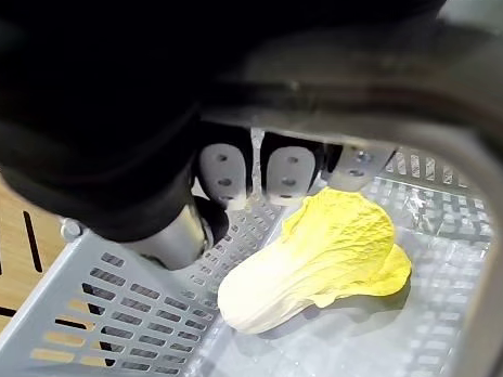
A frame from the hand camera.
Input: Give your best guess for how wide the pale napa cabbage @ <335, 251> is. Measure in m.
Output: ~0.087 meters
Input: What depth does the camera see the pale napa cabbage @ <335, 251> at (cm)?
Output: ~28.2 centimeters
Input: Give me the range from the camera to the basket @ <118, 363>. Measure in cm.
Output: ~29.4 centimeters
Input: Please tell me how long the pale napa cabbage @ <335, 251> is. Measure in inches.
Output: ~6.2 inches
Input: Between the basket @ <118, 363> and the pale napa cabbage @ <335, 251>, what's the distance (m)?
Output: ~0.217 meters
